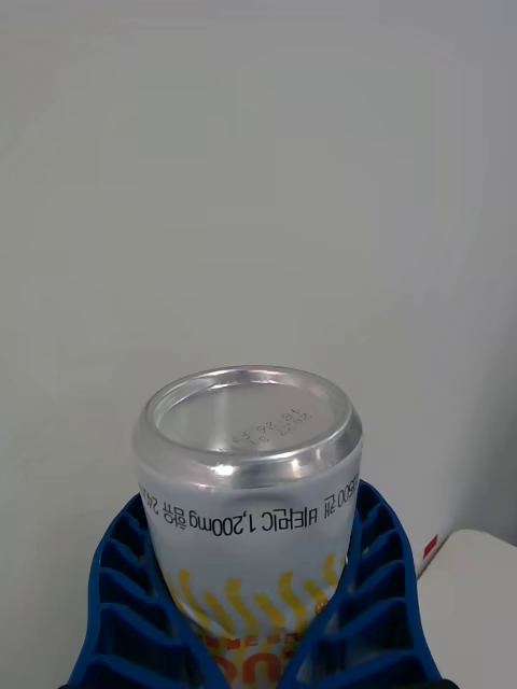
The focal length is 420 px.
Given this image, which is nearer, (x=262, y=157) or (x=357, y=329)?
(x=262, y=157)

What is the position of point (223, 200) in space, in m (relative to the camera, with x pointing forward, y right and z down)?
(0.220, -0.017, -0.076)

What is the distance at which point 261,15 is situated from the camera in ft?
0.688

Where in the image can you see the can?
(247, 473)

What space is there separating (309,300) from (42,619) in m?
0.229

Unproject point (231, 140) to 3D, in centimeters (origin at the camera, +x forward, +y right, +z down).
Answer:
(21.5, -1.3, -10.5)

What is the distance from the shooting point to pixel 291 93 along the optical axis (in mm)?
234

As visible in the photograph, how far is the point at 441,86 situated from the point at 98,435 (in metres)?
0.356

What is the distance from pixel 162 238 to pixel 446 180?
0.286m

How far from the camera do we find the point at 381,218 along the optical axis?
0.319 metres

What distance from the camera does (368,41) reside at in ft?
0.873

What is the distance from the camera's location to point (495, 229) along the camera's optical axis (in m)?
0.460

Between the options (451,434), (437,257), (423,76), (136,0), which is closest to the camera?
(136,0)

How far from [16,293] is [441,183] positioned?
34.5 cm

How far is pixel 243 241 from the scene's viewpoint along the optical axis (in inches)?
9.26

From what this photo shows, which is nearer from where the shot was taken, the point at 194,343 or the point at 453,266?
the point at 194,343

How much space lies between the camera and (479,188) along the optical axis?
1.357ft

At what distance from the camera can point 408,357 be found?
0.398 m
